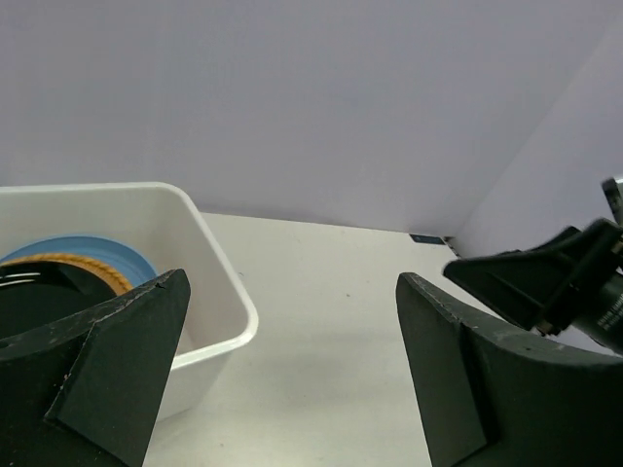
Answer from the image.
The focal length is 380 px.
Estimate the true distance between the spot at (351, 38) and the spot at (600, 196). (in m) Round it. 0.58 meters
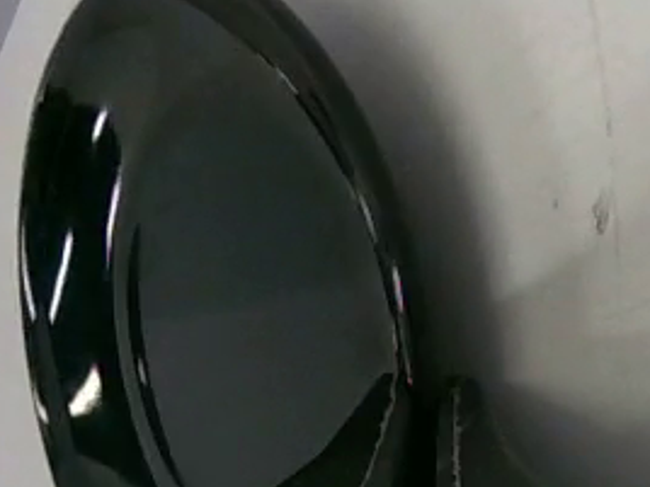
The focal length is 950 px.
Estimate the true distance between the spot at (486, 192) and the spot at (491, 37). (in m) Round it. 0.02 meters
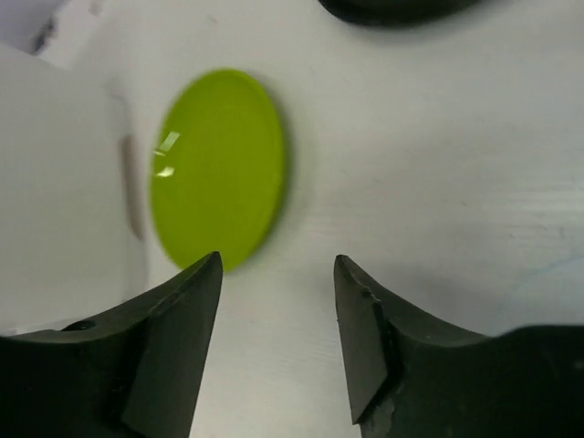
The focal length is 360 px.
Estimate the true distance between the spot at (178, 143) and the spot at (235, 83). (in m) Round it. 0.08 meters
